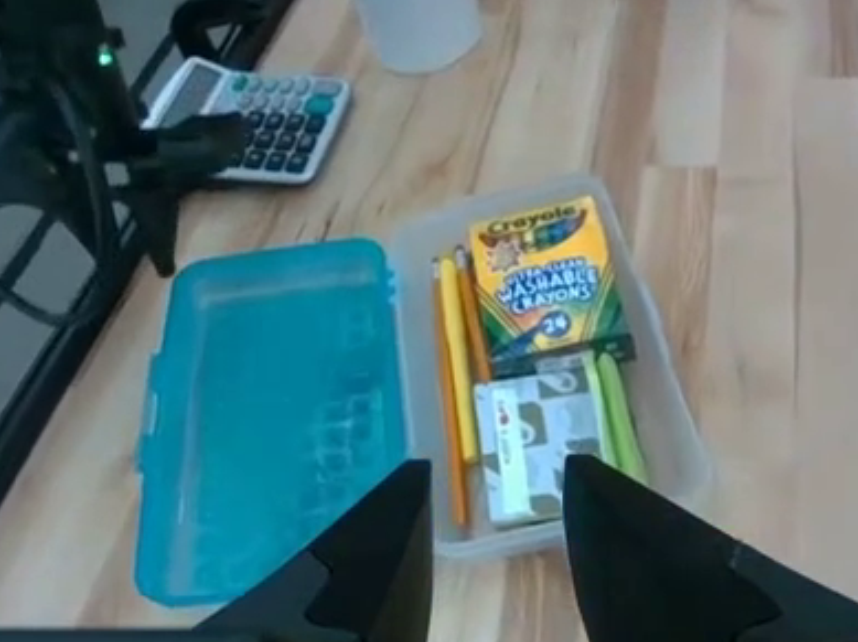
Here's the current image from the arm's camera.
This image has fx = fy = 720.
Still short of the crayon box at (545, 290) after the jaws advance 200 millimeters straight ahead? Yep
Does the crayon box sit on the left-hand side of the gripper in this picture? Nope
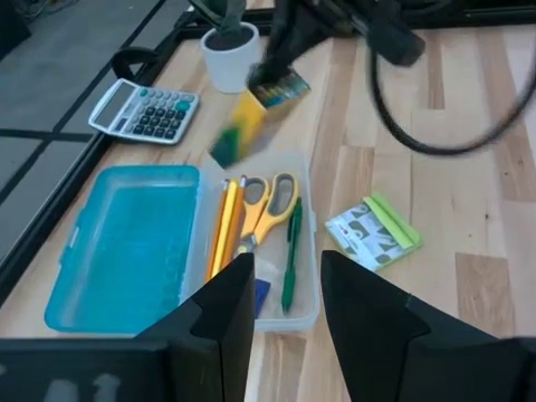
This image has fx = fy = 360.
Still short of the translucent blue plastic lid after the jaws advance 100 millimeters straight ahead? Yep
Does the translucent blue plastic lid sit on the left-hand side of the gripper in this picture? Yep
